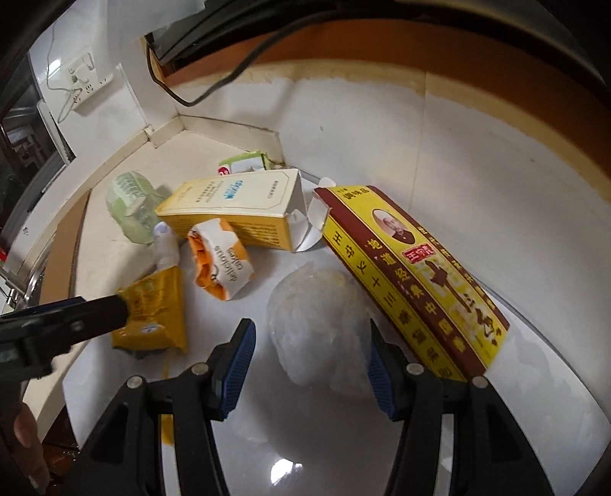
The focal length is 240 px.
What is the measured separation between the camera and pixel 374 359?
8.9 centimetres

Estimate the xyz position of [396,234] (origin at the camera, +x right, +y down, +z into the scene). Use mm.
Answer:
(51, -16, 125)

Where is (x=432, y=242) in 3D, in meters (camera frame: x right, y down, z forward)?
(0.079, -0.012, 0.131)

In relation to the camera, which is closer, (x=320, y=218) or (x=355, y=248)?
(x=355, y=248)

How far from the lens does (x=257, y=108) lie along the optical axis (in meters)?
0.203

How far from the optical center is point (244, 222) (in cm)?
15.5

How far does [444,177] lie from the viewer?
112 millimetres

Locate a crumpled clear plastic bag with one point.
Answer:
(321,328)

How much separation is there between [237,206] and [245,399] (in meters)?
0.128

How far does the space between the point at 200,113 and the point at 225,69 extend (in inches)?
7.36

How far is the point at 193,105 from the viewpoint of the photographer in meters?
0.226

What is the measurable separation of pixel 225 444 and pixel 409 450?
0.122 meters

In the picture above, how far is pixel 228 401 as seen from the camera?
0.069m

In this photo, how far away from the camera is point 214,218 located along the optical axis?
0.158m

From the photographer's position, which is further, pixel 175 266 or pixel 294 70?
pixel 175 266

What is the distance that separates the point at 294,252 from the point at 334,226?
52 millimetres

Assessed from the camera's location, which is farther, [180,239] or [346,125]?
[180,239]

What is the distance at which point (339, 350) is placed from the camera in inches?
3.67
